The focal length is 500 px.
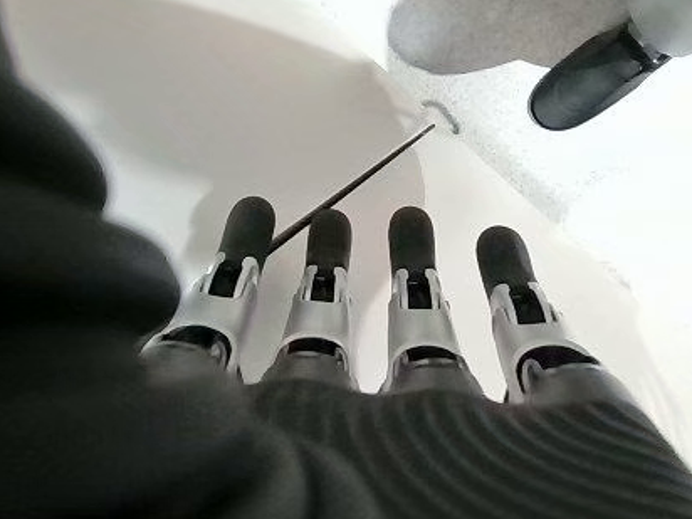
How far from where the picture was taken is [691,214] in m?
0.507

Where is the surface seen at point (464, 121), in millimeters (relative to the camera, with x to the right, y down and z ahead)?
(126, -148, 534)

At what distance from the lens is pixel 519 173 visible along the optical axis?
53.7 centimetres

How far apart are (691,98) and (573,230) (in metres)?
0.161

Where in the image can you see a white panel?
(175, 86)

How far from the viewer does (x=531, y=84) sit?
509 millimetres

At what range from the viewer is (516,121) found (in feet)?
1.710

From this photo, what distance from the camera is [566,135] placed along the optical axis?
0.515m

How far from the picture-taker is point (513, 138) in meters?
0.526

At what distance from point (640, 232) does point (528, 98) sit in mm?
180

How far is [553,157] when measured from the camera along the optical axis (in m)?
0.522

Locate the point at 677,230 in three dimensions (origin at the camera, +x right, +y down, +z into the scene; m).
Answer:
(0.334, -0.030, 0.514)

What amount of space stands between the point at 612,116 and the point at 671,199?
10.1 cm

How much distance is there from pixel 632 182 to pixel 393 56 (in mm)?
276

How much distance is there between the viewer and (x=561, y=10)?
48.4 centimetres
